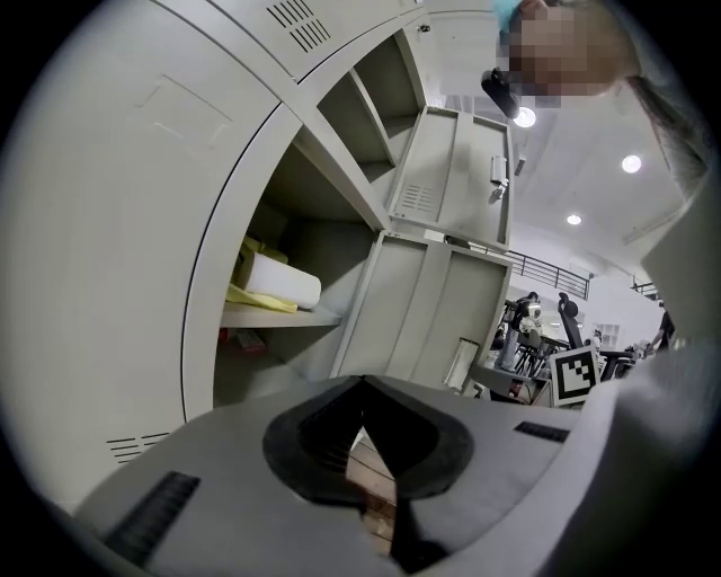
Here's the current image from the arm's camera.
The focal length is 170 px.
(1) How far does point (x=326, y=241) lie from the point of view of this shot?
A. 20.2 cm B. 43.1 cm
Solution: B
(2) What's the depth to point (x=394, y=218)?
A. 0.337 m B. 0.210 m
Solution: A
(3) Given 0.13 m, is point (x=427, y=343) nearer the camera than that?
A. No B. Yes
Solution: A
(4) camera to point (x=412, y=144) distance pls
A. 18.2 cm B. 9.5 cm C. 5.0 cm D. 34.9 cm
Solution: D
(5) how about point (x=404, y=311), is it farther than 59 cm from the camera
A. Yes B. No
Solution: B
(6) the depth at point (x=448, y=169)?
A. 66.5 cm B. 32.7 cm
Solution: B
